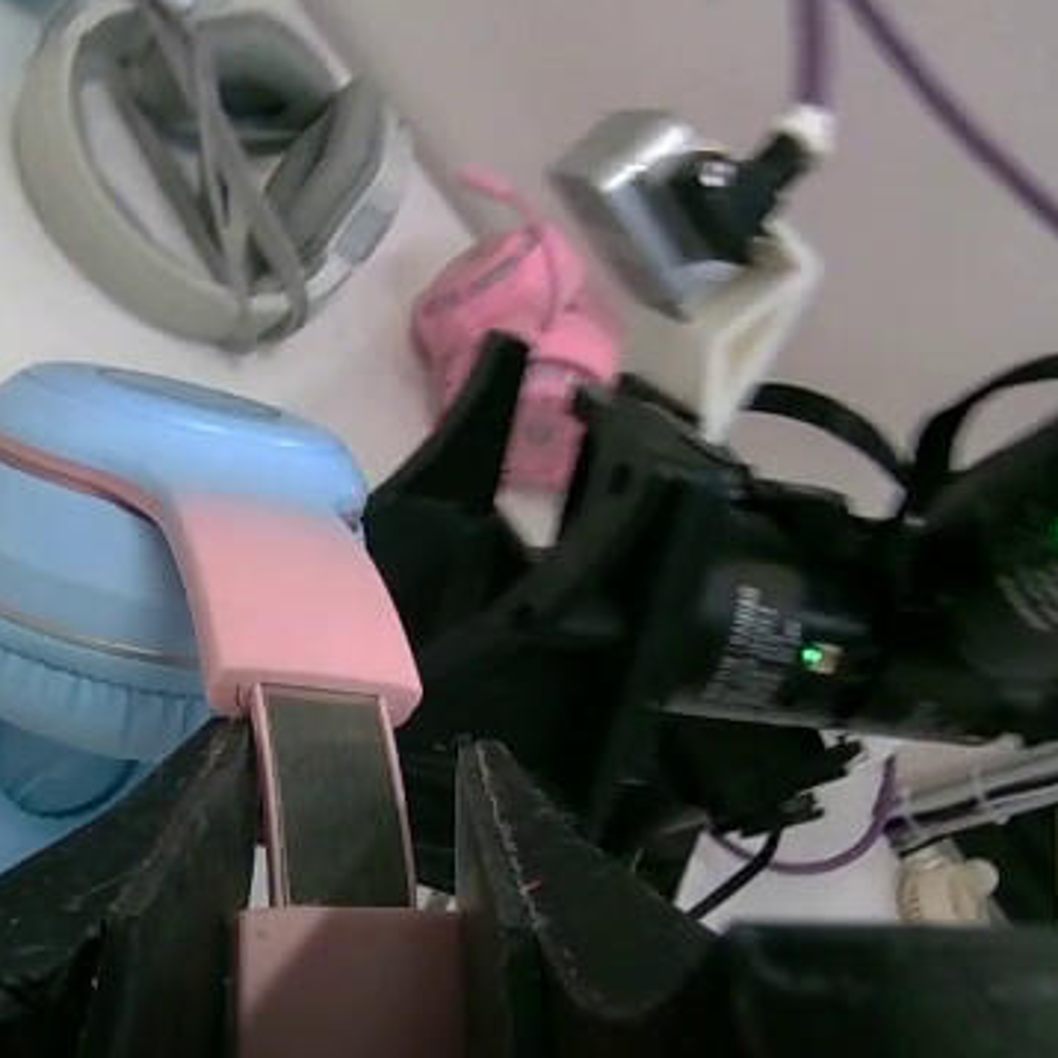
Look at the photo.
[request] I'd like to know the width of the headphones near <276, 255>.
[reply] ~18 centimetres
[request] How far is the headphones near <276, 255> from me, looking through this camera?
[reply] ~56 centimetres
